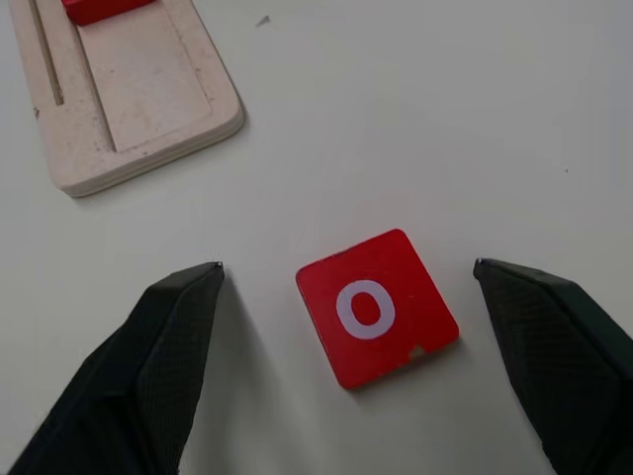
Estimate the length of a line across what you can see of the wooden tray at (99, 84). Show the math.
Physical size ≈ 6.1 cm
Opposite edges: (33, 101), (218, 56)
Size in pixels = √((218 - 33)² + (101 - 56)²) = 190 px
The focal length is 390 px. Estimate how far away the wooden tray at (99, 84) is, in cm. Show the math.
Depth = focal length × physical size / size in pixels = 390 × 6.1 / 190 = 12.5 cm
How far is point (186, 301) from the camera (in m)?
0.076
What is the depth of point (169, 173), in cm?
11.9
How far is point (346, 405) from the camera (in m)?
0.093
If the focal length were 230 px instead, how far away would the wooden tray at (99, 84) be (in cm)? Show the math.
Depth = focal length × physical size / size in pixels = 230 × 6.1 / 190 = 7.4 cm
